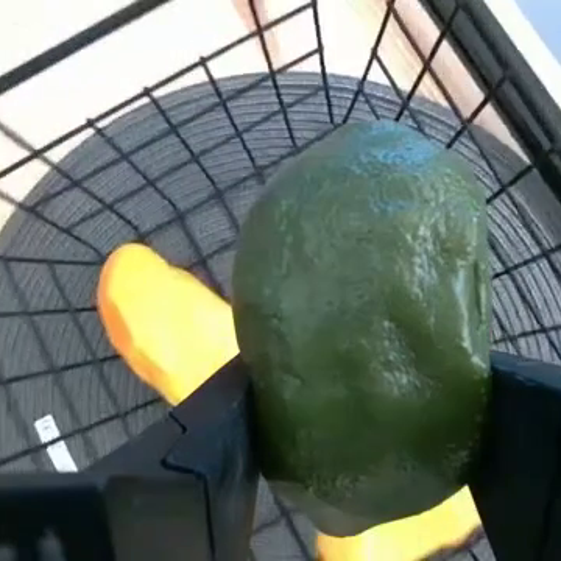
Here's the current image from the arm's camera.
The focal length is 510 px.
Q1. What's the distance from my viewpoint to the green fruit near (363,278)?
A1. 3.1in

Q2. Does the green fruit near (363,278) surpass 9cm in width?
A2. No

